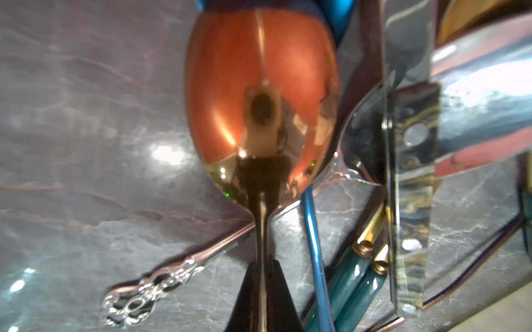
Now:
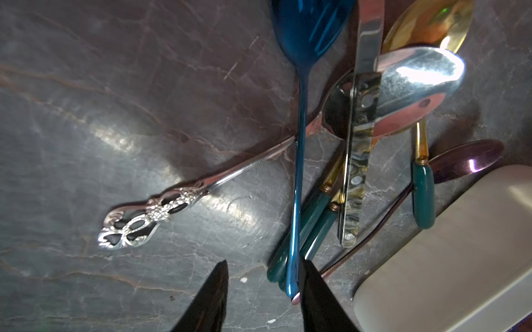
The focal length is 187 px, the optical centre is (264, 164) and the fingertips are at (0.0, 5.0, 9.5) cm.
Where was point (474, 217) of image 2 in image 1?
out of view
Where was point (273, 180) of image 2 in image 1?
[284, 241]
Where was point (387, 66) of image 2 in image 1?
[454, 68]
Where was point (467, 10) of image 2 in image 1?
out of view
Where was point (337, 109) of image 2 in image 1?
[364, 142]
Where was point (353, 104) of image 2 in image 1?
[389, 143]
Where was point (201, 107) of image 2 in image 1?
[166, 181]
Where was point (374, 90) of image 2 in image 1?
[428, 115]
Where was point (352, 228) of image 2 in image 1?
[413, 300]
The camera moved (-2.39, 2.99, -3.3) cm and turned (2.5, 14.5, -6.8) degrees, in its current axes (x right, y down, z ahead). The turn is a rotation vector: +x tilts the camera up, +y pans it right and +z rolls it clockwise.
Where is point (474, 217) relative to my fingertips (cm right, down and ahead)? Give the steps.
Match in image 1: out of view, so can't triangulate
Depth ≈ 16.7 cm
Right of the camera ≈ 18.9 cm
Down from the camera ≈ 4.4 cm
Offset = (right, down, depth) - fingertips = (18.9, 4.4, 16.7) - (0.0, 5.0, 9.5) = (18.9, -0.6, 7.2) cm
Between the fingers? no
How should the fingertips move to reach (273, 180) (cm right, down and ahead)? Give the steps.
Match in image 1: (284, 241)
Lens distortion: small
Without the rotation = (284, 241) rotated by (-2.5, -14.5, 6.8) degrees = (226, 251)
Parallax in y = 251 - 180 = 71 px
Pixels from centre = 251 - 164 = 87 px
Depth = (focal length * move down - pixels from centre * move ahead) / parallax = (187 * 2.99 - 87 * (-3.3)) / 71 = (559.13 - (-287.1)) / 71 = 846.23 / 71 = 11.9 cm
Right of the camera = (x - centre x) * depth / focal length = (273 - 264) * 11.9 / 187 = 0.6 cm
Down from the camera = (y - centre y) * depth / focal length = (180 - 164) * 11.9 / 187 = 1.0 cm
Offset = (right, down, depth) - fingertips = (0.6, 1.0, 11.9) - (0.0, 5.0, 9.5) = (0.6, -4.0, 2.4) cm
Between the fingers? no
